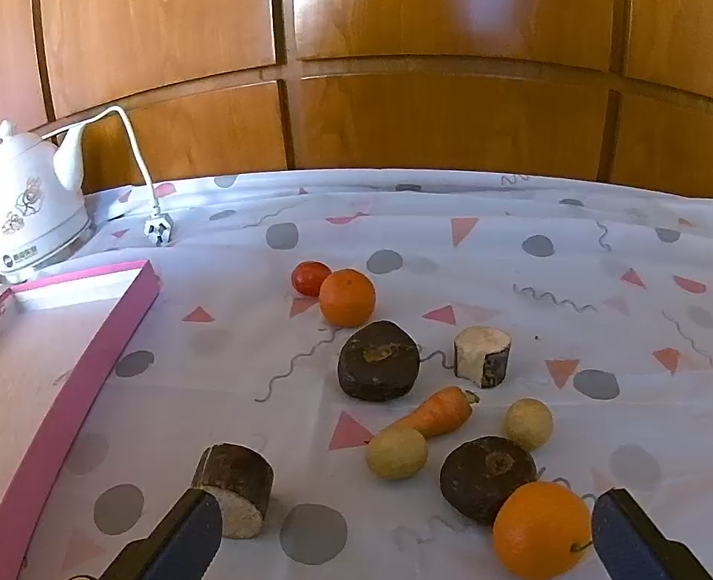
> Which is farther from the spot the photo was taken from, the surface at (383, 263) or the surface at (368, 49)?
The surface at (368, 49) is further away.
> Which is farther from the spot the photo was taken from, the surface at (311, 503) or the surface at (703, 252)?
The surface at (703, 252) is further away.
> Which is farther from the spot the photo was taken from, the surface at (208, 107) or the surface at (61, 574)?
The surface at (208, 107) is further away.
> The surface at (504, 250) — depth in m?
Approximately 0.386 metres.
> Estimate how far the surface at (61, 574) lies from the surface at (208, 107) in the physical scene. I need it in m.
~0.519 metres
